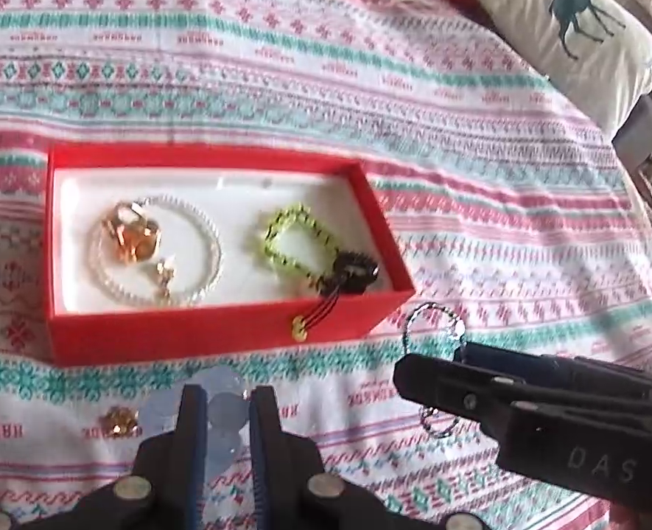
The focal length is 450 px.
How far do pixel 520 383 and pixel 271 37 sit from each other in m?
0.38

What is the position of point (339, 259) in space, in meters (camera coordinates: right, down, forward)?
(0.007, -0.003, 0.239)

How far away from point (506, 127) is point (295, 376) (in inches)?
16.90

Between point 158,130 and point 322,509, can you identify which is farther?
point 158,130

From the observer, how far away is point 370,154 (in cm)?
36.7

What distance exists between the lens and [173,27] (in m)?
0.34

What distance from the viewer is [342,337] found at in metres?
0.27

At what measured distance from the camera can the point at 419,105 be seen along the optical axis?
471 mm

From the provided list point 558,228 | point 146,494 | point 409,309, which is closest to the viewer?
point 146,494

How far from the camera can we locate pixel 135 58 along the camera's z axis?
0.30m

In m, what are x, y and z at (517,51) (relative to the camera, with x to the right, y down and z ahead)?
(0.391, -0.407, 0.758)

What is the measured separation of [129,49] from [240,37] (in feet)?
0.35

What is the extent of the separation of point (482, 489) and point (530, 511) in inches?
2.06

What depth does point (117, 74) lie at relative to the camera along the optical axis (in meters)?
0.28

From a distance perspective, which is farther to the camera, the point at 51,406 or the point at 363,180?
the point at 363,180

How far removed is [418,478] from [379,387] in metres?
0.06

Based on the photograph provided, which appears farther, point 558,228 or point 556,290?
point 558,228

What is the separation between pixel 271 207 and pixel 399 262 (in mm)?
78

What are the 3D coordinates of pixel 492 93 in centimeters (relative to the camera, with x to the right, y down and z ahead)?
(21.7, -21.2, 51.6)

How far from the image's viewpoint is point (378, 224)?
266mm

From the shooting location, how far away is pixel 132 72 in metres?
0.28

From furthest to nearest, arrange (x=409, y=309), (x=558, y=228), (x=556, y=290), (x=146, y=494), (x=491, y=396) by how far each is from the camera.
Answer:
1. (x=558, y=228)
2. (x=556, y=290)
3. (x=409, y=309)
4. (x=491, y=396)
5. (x=146, y=494)

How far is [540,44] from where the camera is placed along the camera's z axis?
721 millimetres
